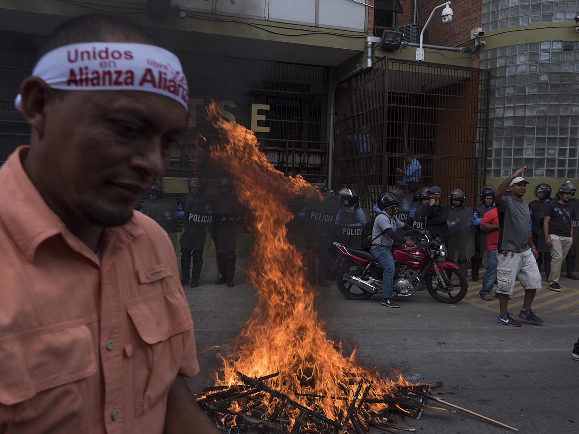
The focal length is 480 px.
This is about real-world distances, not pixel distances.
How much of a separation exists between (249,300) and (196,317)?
130cm

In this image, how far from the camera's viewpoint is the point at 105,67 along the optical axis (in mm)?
1045

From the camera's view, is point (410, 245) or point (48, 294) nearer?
point (48, 294)

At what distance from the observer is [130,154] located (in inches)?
42.0

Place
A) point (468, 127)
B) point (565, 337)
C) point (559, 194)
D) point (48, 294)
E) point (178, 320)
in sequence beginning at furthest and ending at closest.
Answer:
point (468, 127) > point (559, 194) > point (565, 337) > point (178, 320) > point (48, 294)

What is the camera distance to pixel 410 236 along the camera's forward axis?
9.32 meters

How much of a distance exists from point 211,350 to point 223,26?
7.56m

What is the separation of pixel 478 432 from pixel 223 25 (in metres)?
9.30

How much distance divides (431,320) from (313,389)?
12.1 feet

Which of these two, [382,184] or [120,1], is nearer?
[120,1]

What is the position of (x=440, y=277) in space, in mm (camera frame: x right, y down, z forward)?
(2506, 1010, 7973)

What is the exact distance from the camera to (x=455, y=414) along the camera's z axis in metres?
3.93

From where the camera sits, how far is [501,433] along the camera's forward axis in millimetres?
3645

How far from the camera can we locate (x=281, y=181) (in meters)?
6.33

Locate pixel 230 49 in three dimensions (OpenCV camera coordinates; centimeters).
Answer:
(-132, -376, 1083)

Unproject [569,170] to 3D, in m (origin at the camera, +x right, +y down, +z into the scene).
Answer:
(6.59, -1.09, 11.24)

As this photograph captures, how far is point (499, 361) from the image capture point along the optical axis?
530 centimetres

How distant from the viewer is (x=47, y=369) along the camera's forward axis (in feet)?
3.39

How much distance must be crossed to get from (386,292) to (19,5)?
8.86 metres

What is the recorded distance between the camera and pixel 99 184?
1058 mm

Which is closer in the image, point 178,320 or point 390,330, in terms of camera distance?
point 178,320

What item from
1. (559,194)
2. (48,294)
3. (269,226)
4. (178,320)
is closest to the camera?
(48,294)

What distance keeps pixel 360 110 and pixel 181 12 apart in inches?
190
